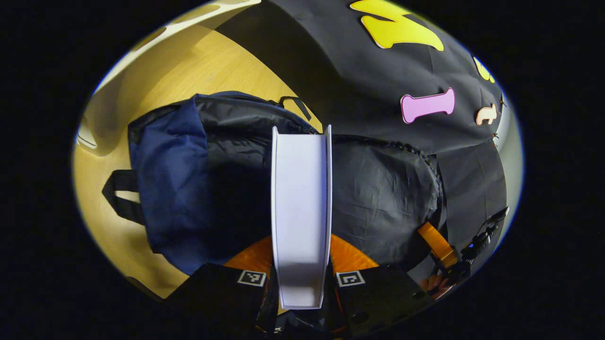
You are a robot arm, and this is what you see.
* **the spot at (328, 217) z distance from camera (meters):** 0.095
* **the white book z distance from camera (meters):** 0.100
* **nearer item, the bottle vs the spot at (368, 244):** not in this picture
